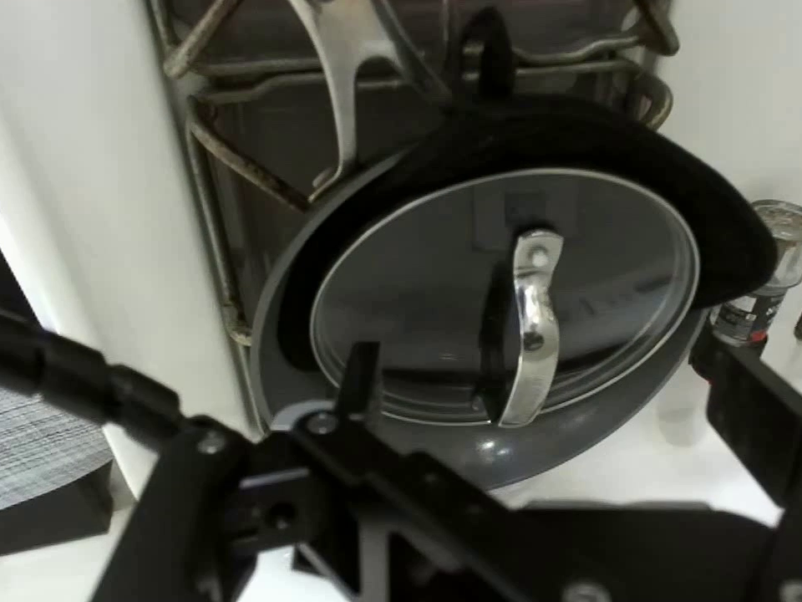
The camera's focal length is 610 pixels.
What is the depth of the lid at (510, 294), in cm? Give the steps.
Actual size ≈ 16.2 cm
Edges: (310, 337), (696, 256)
Size in the image = √((696 - 310)² + (337 - 256)²) = 394 px
Depth = focal length × actual size / size in the image = 610 × 16.2 / 394 = 25.1 cm
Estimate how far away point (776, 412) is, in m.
0.129
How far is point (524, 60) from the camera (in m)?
0.272
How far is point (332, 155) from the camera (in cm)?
27.8
